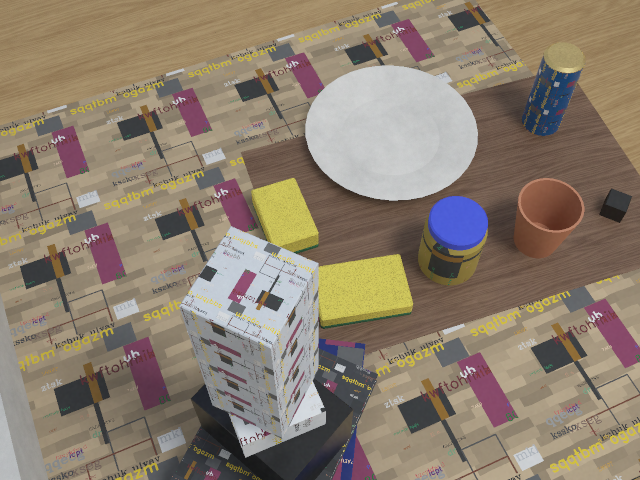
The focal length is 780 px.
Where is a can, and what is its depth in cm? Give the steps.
Pixel: (553, 88)
Edges: (537, 135), (569, 43)
Apparent size = √((569 - 537)² + (135 - 43)²) = 97 px
Real size ≈ 13.7 cm
Depth = focal length × real size / apparent size = 780 × 13.7 / 97 = 110.2 cm
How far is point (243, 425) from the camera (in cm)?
69.9
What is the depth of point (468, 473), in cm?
85.5
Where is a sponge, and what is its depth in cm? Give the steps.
Pixel: (285, 216)
Edges: (261, 227), (308, 209)
Apparent size = √((308 - 261)² + (227 - 209)²) = 50 px
Real size ≈ 6.3 cm
Depth = focal length × real size / apparent size = 780 × 6.3 / 50 = 98.3 cm
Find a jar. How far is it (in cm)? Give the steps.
Pixel: (452, 240)
Edges: (438, 282), (466, 198)
Apparent size = √((466 - 438)² + (282 - 198)²) = 89 px
Real size ≈ 11.1 cm
Depth = focal length × real size / apparent size = 780 × 11.1 / 89 = 97.3 cm
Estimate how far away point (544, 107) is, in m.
1.04
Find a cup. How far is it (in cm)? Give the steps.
Pixel: (546, 212)
Edges: (544, 257), (554, 179)
Apparent size = √((554 - 544)² + (257 - 179)²) = 79 px
Real size ≈ 9.7 cm
Depth = focal length × real size / apparent size = 780 × 9.7 / 79 = 95.8 cm
